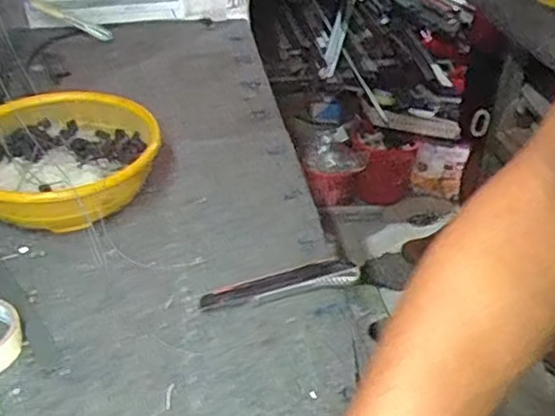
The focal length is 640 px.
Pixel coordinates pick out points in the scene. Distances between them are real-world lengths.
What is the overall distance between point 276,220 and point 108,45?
1.502 feet

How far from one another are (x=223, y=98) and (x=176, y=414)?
54.7 centimetres

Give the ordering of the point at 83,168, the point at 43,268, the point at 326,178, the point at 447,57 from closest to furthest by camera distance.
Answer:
the point at 43,268 < the point at 83,168 < the point at 326,178 < the point at 447,57

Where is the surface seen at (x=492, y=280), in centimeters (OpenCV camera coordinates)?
(11.0, 3.7, 33.6)

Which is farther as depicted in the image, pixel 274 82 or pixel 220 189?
pixel 274 82

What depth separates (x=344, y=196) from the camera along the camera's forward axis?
2.193 metres

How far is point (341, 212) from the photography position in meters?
2.175

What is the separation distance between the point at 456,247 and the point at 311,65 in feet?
6.532

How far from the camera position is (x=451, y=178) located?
2.388 meters

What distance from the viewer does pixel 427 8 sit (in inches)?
96.96

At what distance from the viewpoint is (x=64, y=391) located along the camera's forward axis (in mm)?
528

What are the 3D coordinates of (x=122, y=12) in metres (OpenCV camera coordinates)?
(-0.258, -0.325, 1.056)

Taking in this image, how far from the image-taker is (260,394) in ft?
1.780

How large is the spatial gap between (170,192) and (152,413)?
0.987 feet

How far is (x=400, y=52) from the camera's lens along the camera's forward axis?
7.753ft

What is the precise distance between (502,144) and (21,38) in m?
0.871

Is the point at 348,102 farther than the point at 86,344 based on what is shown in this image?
Yes

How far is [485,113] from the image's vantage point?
1.585 meters

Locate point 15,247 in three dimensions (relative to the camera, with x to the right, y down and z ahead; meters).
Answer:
(-0.273, 0.041, 0.657)

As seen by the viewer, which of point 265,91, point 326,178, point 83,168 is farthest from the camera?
point 326,178

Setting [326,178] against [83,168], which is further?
[326,178]

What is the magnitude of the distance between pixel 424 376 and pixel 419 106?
81.01 inches

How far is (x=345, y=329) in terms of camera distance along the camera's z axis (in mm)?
606
